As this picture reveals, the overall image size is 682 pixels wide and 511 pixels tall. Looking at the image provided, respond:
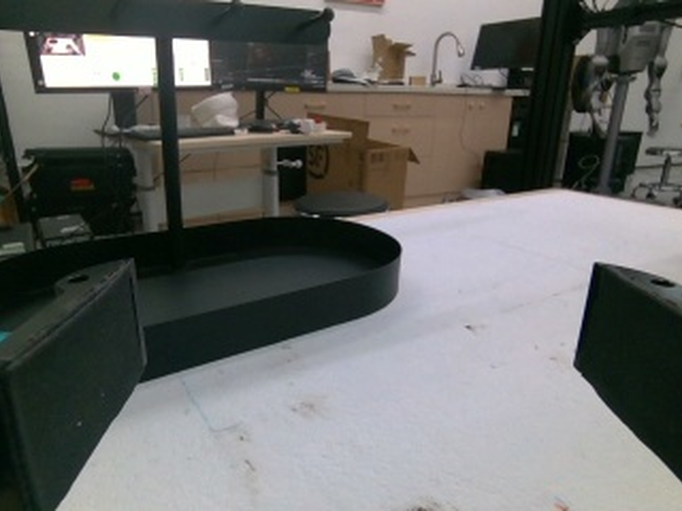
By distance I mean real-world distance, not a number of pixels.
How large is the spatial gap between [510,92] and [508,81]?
0.163 metres

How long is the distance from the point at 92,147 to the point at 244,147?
1.498m

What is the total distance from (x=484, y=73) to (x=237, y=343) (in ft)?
12.644

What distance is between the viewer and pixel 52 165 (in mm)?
2386

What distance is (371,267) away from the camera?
0.385 meters

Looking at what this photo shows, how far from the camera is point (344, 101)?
2813mm

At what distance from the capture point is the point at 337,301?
11.16 inches

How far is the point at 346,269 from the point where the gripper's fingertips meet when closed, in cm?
27.1

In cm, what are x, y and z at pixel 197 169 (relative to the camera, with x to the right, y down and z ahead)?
(-73.3, -43.9, 231.2)

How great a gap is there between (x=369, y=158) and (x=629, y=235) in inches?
75.26

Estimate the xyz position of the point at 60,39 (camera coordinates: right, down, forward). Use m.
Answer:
(-0.869, -0.672, 1.375)

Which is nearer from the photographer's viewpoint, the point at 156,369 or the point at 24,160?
the point at 156,369

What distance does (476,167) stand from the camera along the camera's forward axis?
11.555ft

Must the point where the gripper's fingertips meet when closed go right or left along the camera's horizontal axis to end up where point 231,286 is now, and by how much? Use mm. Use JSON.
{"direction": "left", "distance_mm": 85}

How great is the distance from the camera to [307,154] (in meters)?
2.743

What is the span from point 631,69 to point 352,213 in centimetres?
253.6

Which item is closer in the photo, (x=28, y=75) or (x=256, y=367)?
(x=256, y=367)

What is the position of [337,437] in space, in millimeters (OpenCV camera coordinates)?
(-2, 77, 196)

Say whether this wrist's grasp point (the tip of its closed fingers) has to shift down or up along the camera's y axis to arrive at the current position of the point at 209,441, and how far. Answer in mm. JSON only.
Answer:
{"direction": "down", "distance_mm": 70}

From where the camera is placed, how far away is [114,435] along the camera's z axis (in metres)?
0.190

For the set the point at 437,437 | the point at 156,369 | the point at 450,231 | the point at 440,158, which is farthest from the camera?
the point at 440,158

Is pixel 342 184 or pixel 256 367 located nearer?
pixel 256 367

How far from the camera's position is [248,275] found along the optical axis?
14.30 inches

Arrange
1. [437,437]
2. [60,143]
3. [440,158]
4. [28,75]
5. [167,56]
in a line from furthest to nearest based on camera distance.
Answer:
[440,158], [60,143], [28,75], [167,56], [437,437]

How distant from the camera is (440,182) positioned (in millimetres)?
3396

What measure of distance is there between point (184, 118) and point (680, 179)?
13.961ft

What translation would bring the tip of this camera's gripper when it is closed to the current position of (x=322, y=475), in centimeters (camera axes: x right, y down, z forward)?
(-1.0, 7.7, 6.2)
